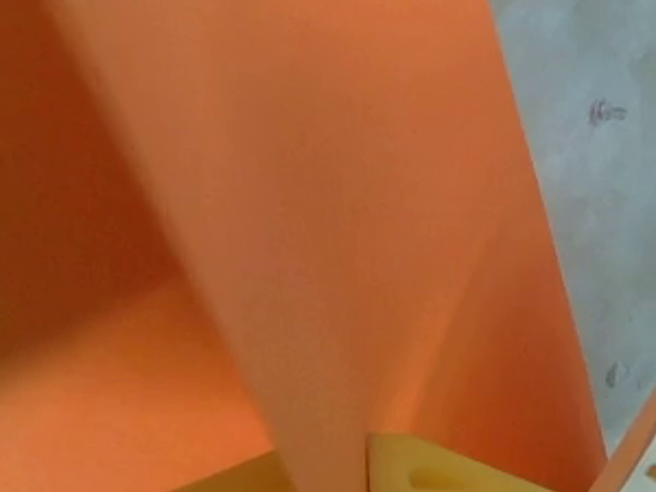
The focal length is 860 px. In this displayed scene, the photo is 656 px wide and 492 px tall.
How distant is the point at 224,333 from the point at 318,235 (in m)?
0.021

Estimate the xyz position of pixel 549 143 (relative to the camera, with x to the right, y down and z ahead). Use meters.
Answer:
(0.044, -0.020, 0.168)

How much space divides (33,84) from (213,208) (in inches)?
1.21

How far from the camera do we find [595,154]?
18.0cm

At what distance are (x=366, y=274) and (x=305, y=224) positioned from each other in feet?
0.057

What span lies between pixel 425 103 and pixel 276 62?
0.032 metres

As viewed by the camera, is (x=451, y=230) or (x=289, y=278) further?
(x=451, y=230)

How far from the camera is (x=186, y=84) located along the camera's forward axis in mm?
110

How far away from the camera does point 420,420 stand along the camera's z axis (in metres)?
0.162

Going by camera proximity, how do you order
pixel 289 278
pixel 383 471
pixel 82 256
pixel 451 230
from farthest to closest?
pixel 451 230
pixel 289 278
pixel 82 256
pixel 383 471

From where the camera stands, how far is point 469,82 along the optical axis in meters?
0.147

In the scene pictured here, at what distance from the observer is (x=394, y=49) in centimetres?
13.3

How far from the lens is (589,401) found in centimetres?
20.9

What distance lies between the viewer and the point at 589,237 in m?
0.188

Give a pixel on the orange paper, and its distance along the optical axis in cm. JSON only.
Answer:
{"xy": [226, 130], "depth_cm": 11.6}

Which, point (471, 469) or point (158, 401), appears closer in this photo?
point (471, 469)

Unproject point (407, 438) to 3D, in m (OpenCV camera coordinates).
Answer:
(0.008, 0.019, 0.090)

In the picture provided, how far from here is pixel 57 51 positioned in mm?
96
